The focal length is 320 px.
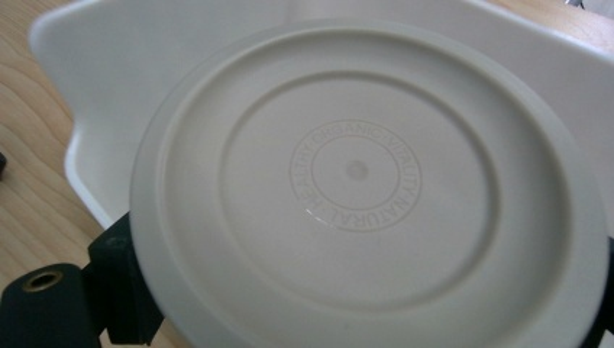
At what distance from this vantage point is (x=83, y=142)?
0.401 ft

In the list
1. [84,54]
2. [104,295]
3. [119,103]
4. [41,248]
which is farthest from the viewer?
[41,248]

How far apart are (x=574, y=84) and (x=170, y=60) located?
16.1cm

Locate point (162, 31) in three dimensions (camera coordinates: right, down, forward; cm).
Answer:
(-6.0, -5.9, 13.0)

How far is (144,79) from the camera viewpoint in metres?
0.134

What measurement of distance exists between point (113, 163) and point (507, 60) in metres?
0.172

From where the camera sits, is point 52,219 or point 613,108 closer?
point 613,108

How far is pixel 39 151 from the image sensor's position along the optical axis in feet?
0.598

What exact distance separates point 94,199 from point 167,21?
77 mm

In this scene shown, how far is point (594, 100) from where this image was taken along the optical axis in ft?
0.368

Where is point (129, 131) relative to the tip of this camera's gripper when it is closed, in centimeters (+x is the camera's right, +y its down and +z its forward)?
(-8.9, -2.6, 2.9)

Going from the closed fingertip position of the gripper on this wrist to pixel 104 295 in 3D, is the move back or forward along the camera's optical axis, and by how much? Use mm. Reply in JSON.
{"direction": "back", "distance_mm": 50}

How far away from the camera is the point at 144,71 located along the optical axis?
0.133 m

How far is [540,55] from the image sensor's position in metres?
0.116

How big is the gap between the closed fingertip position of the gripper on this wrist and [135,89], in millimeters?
94

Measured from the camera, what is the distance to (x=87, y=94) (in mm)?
118

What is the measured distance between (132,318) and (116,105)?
0.099 meters

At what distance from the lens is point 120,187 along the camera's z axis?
14.5 centimetres

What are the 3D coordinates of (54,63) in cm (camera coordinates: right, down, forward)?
(-8.3, -3.7, 10.3)

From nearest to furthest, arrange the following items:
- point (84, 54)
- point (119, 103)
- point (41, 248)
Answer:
point (84, 54) < point (119, 103) < point (41, 248)

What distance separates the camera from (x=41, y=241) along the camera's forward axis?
15.4 centimetres

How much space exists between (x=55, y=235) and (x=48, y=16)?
108 mm

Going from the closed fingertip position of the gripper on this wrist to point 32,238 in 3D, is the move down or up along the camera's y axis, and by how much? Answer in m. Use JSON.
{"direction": "down", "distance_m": 0.026}

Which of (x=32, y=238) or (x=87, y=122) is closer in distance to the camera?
(x=87, y=122)

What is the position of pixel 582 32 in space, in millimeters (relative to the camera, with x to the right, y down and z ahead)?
(247, -126, 280)
